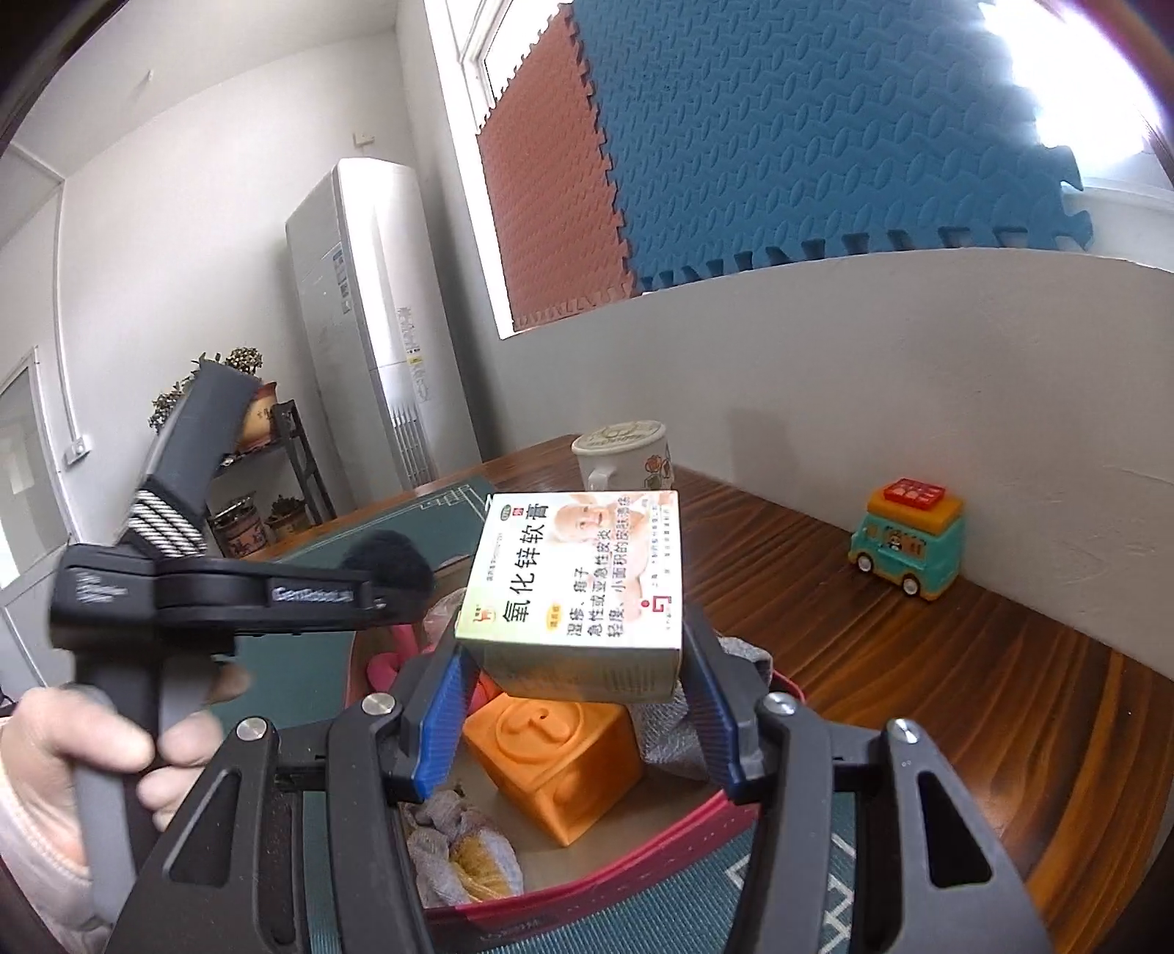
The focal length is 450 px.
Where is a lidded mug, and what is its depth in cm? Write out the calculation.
Pixel: (624, 459)
Endpoints: (577, 461), (670, 453)
Span in the image = sqrt((670 - 577)^2 + (461 - 453)^2) = 93 px
Physical span: about 7.7 cm
Depth = focal length * physical span / span in the image = 450 * 7.7 / 93 = 37.3 cm
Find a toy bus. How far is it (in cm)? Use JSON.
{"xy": [907, 544], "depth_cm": 23.8}
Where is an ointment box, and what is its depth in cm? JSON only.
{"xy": [580, 588], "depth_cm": 9.9}
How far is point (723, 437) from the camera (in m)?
0.469
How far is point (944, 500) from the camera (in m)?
0.226
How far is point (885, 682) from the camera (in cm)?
18.9
